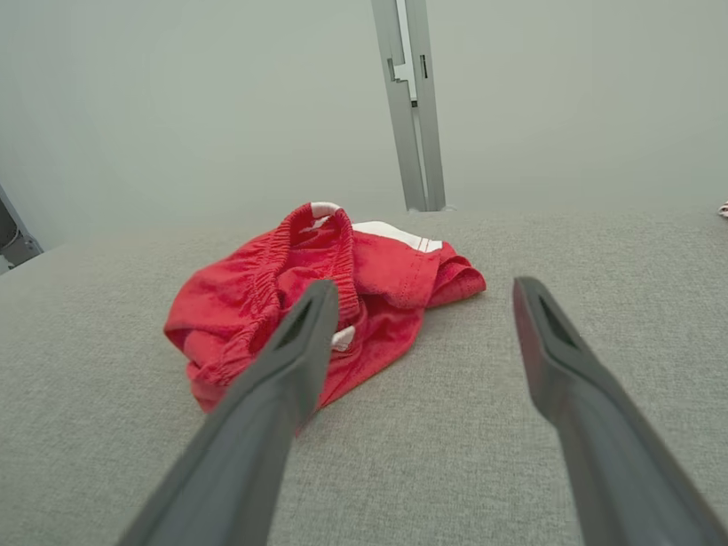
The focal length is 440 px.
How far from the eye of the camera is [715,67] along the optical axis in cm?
56.3

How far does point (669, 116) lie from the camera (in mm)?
616

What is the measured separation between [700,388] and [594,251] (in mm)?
151

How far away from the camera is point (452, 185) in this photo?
787mm

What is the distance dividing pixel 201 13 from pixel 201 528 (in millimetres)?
881

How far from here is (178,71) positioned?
0.825 m

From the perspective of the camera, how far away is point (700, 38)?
21.70 inches

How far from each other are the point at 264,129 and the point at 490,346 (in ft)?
2.296

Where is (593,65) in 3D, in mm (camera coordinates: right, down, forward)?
(343, -312, 613)

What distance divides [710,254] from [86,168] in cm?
115.2

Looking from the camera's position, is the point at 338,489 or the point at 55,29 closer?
the point at 338,489

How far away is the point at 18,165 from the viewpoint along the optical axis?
1.073m

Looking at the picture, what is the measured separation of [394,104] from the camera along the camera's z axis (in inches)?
29.13

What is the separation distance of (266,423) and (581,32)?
0.725 meters

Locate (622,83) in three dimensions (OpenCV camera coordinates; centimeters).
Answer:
(39.0, -28.6, 61.3)

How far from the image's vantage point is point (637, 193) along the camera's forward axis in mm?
690

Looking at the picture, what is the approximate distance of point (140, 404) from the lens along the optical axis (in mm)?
303

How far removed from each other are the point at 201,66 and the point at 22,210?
2.279 ft

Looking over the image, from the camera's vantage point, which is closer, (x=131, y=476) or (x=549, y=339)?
(x=549, y=339)

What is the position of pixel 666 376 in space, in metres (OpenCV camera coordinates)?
(0.168, 0.058, 0.229)

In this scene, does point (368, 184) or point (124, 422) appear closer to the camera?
point (124, 422)

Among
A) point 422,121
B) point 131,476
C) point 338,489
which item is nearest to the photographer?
point 338,489

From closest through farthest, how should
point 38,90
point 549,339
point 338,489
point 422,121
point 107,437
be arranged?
1. point 549,339
2. point 338,489
3. point 107,437
4. point 422,121
5. point 38,90
